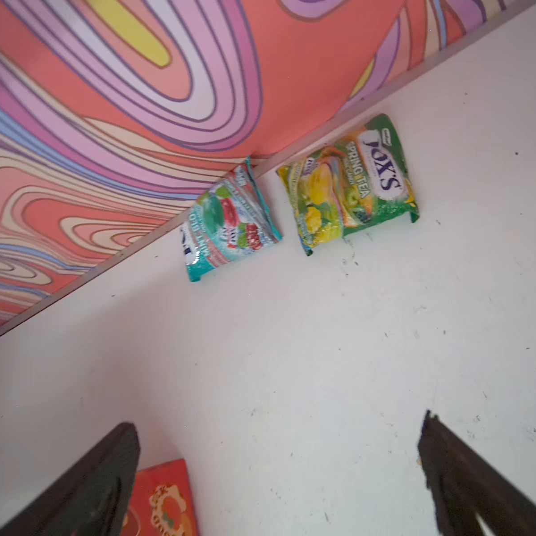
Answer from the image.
- To shift a digital zoom from framing the green snack pouch at (349, 190) to framing the teal snack pouch at (230, 228), which horizontal direction must the view pan in the image, left or right?
= left
- From the camera's view, does putting your hand on the left side of the green snack pouch at (349, 190) and pushing move the green snack pouch at (349, 190) toward the teal snack pouch at (230, 228)?
= no
